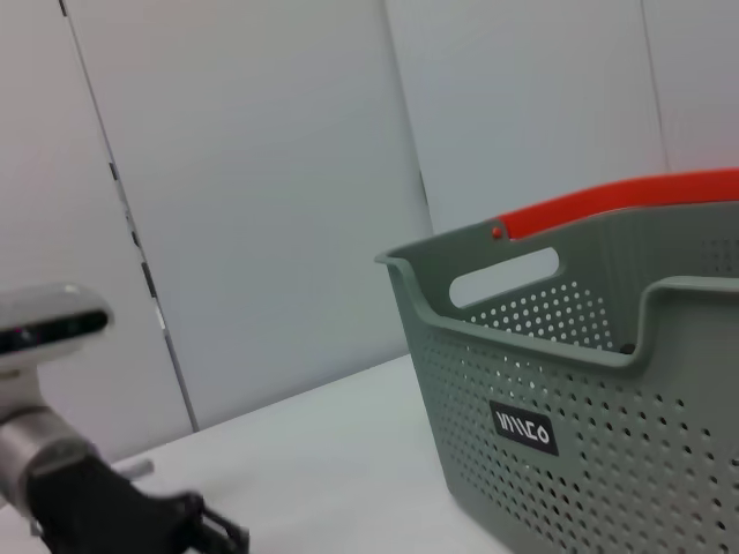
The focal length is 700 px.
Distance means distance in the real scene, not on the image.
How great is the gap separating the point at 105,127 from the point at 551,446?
2.133 feet

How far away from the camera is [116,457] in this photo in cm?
84.5

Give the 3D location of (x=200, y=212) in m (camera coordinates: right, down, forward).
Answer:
(-0.214, -0.081, 0.851)

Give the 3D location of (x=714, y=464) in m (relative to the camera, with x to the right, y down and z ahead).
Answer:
(0.130, 0.072, 0.273)

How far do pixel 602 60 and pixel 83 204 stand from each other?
22.81 inches

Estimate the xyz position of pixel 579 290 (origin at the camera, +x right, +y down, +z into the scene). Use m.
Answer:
(0.174, 0.009, 0.604)

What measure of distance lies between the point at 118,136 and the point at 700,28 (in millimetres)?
610

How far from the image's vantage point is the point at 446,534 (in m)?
0.50

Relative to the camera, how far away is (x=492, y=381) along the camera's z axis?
403 mm

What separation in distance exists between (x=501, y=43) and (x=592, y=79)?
0.421 ft

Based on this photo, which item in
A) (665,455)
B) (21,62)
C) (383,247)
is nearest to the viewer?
(665,455)

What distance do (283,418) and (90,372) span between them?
0.23m

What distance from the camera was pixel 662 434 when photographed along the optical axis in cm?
29.4

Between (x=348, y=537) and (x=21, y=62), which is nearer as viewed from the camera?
(x=348, y=537)

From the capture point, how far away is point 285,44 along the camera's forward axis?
862 millimetres

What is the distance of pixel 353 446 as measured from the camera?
0.69m

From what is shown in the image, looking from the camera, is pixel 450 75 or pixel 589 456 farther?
pixel 450 75

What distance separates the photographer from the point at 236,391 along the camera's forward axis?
2.911 ft

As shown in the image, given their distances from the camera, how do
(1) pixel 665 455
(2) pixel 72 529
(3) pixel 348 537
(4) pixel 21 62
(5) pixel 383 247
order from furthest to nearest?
(5) pixel 383 247, (4) pixel 21 62, (3) pixel 348 537, (2) pixel 72 529, (1) pixel 665 455

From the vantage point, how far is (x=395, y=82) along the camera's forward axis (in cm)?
91.3

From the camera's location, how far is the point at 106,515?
422mm

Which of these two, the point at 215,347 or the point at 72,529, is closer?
the point at 72,529

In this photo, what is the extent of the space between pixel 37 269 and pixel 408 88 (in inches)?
19.63
